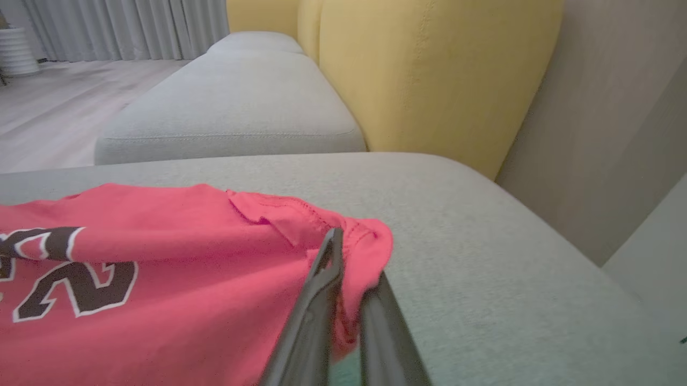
What's the z-distance of the point at x=604, y=175 from the camera?

45.0 cm.

what depth is the point at x=521, y=307 at

20.3 cm.

What's the z-distance of the point at x=513, y=192 from the camera?

61.0 cm.

Verify: the point at x=255, y=32 has smaller depth from the camera than the point at x=268, y=169.

No.

